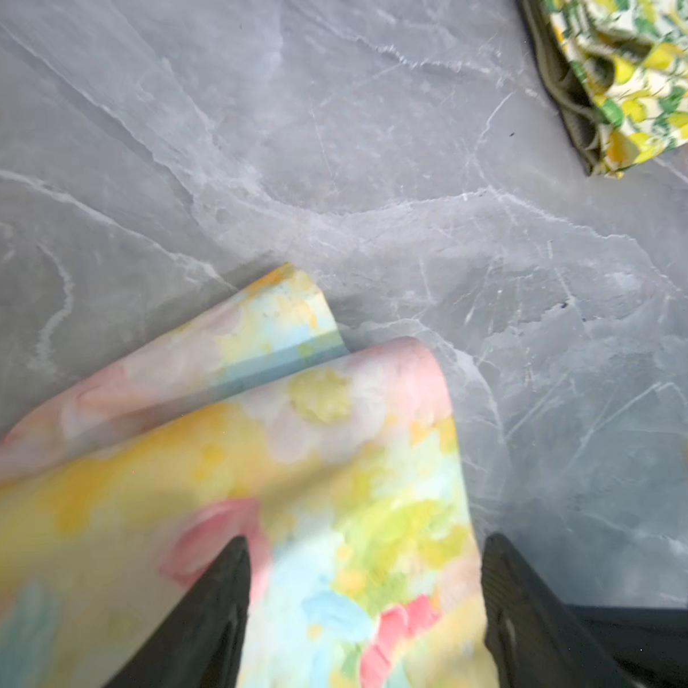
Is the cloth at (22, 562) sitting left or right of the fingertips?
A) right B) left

B

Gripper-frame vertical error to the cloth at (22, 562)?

down: 0.8 cm

